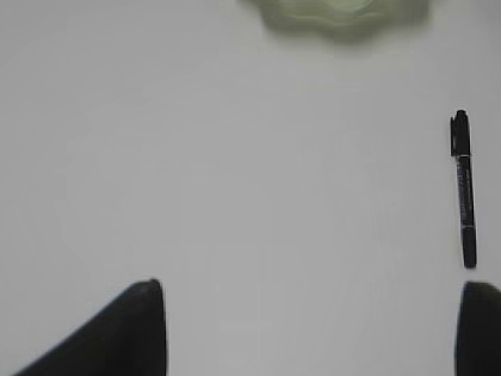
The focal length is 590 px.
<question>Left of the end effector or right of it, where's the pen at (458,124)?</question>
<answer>right</answer>
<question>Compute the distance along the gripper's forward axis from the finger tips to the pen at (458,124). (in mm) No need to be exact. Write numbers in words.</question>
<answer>three hundred fifty millimetres</answer>
